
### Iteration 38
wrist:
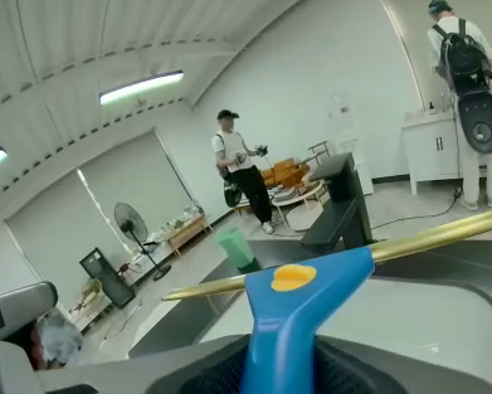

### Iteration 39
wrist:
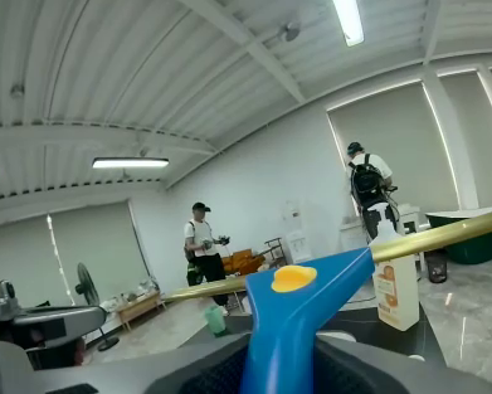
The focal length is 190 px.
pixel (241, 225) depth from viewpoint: 3.94 m
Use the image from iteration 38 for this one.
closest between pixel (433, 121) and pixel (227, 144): Pixel (433, 121)
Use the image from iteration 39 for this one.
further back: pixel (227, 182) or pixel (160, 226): Pixel (160, 226)
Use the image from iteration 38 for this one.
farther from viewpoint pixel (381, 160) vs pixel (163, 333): Pixel (381, 160)
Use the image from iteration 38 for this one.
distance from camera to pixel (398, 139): 2.07 m
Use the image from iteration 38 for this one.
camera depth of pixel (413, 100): 1.75 m
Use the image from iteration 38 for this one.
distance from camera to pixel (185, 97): 4.61 m
